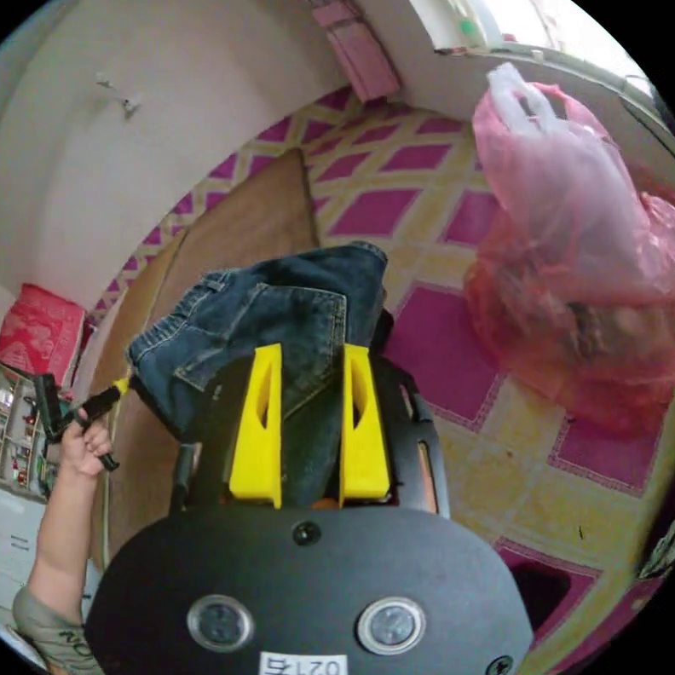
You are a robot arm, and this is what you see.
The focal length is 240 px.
closest to lens, pixel 291,250 or pixel 191,184: pixel 291,250
pixel 147,178 to pixel 191,184 straight line: 35.3 cm
further back: pixel 524,430 or pixel 190,208: pixel 190,208
camera range to pixel 241,147: 115.9 cm
est. distance pixel 291,250 to pixel 190,208: 138.7 cm
